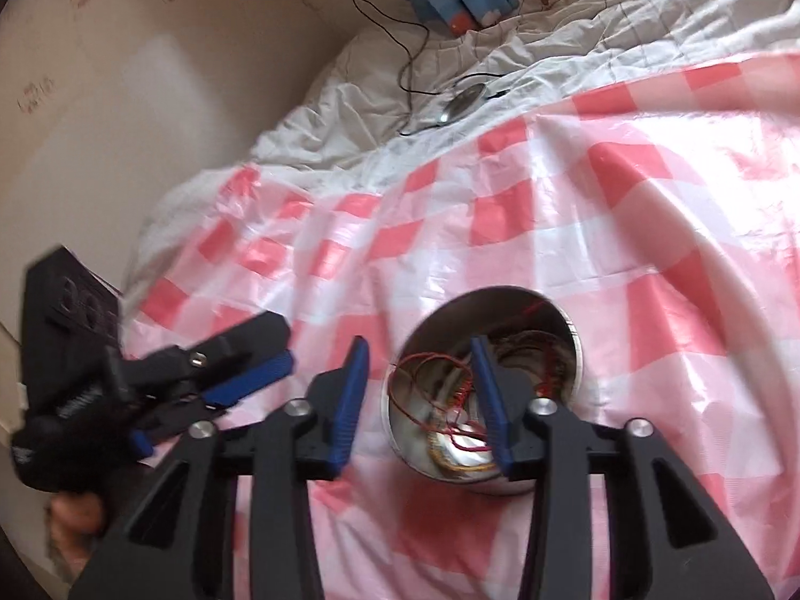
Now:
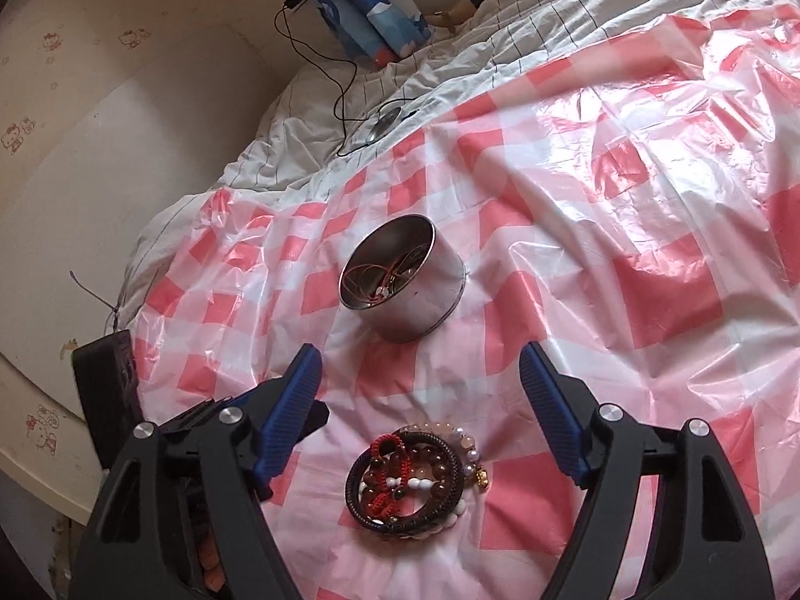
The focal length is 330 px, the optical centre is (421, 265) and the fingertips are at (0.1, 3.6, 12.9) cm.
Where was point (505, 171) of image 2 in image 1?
[688, 237]
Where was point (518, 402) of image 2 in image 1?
out of view
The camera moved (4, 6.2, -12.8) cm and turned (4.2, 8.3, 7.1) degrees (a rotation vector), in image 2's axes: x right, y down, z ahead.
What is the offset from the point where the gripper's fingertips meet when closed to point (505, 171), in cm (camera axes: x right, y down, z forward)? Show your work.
Match in image 1: (688, 237)
Lens distortion: too large to triangulate
Depth ≈ 27.3 cm
Right of the camera ≈ 7.4 cm
Down from the camera ≈ -8.2 cm
Offset = (right, down, depth) − fingertips = (7.4, -8.2, 27.3) − (0.1, 3.6, 12.9) = (7.3, -11.8, 14.4) cm
Is that point where the fingertips would close? no
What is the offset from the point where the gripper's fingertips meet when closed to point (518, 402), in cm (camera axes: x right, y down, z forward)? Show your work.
Match in image 1: out of view, so can't triangulate
Depth ≈ 16.0 cm
Right of the camera ≈ 5.2 cm
Down from the camera ≈ 7.3 cm
Offset = (right, down, depth) − fingertips = (5.2, 7.3, 16.0) − (0.1, 3.6, 12.9) = (5.1, 3.7, 3.1) cm
Is that point where the fingertips would close? no
